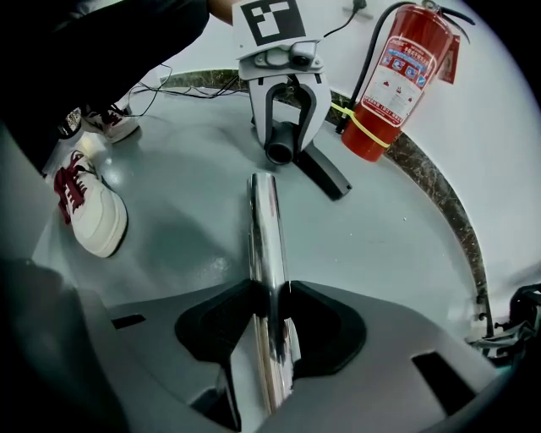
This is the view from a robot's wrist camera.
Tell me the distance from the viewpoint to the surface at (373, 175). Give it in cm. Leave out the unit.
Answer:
26.3
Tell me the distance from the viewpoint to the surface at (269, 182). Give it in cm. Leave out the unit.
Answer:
12.2
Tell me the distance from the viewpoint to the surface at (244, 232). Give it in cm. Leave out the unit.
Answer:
16.6
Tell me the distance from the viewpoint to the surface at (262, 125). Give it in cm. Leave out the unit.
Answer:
15.4
